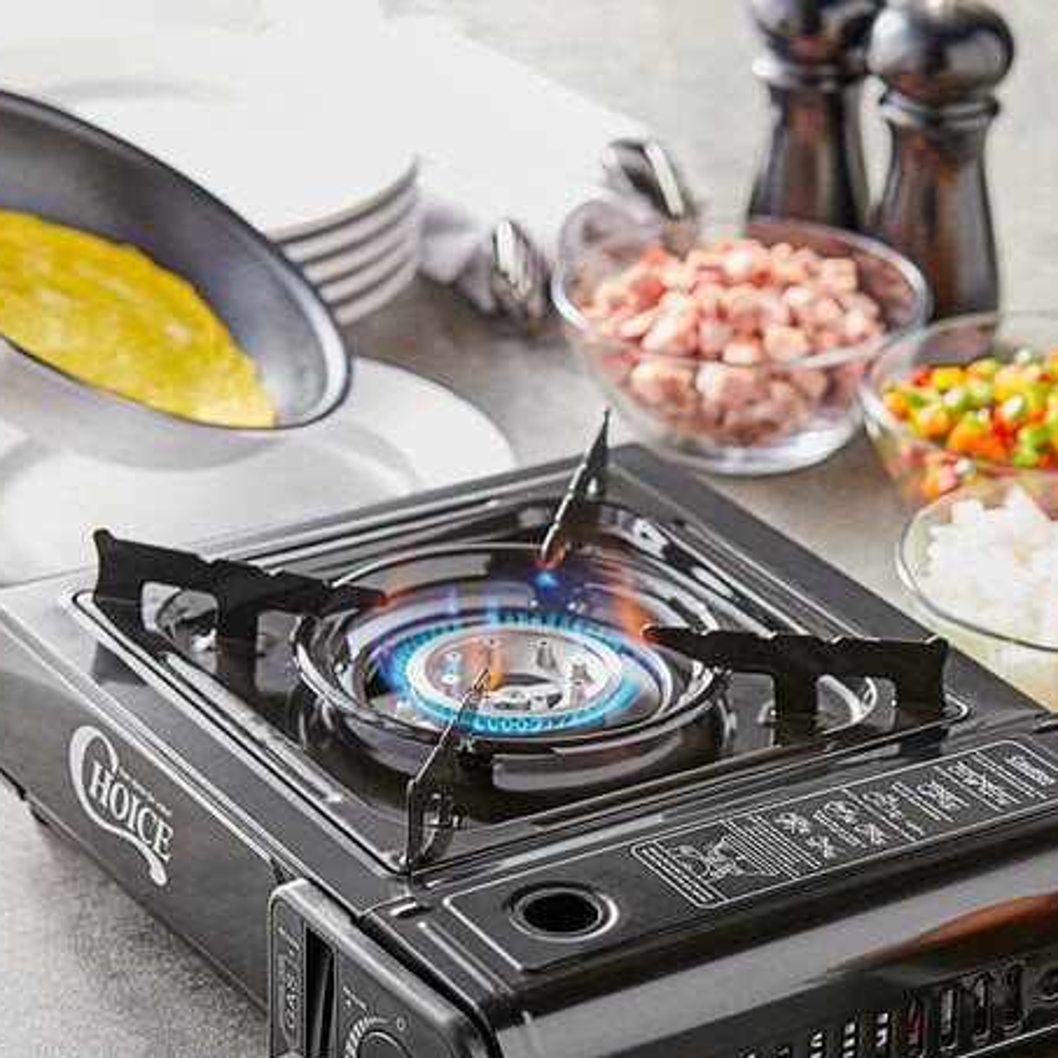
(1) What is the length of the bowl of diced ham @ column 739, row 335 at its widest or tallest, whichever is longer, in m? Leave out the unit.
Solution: 0.14
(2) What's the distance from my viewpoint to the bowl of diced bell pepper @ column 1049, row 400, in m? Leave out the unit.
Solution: 1.56
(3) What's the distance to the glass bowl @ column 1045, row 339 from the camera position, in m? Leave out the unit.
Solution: 1.66
